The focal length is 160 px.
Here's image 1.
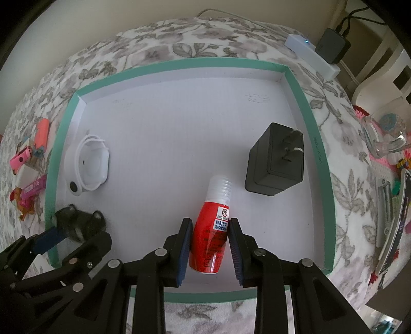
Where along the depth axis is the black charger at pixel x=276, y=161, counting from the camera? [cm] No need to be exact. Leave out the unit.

9

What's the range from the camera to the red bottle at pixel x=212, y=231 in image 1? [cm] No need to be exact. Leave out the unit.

10

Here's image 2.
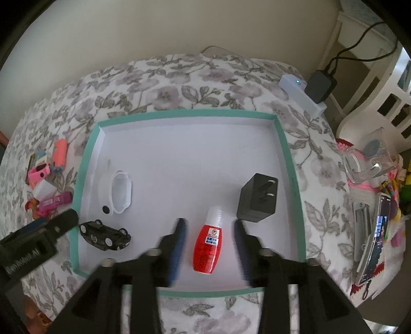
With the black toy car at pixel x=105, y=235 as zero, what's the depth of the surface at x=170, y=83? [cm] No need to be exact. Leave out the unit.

13

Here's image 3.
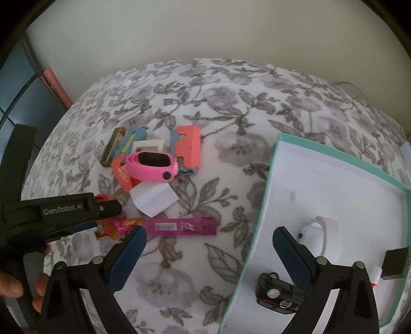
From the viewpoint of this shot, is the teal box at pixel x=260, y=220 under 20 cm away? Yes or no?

yes

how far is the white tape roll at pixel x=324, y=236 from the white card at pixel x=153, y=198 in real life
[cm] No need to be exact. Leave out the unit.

16

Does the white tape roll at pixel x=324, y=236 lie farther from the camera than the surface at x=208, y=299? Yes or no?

no

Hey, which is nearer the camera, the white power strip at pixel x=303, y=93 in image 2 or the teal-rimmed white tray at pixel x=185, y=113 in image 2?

teal-rimmed white tray

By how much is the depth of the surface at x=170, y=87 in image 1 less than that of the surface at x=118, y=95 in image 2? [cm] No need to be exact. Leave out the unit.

10

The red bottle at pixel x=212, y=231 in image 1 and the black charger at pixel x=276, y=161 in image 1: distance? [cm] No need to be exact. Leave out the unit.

6

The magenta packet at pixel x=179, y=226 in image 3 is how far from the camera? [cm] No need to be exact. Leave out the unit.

15

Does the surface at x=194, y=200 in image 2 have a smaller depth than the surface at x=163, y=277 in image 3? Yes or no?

no

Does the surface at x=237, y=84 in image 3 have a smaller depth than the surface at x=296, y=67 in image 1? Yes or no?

no

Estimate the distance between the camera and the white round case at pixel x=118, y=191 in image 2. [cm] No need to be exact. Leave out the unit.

18

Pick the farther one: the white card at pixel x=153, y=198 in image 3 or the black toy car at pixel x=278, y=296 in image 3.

white card

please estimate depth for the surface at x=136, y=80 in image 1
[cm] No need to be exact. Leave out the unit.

15

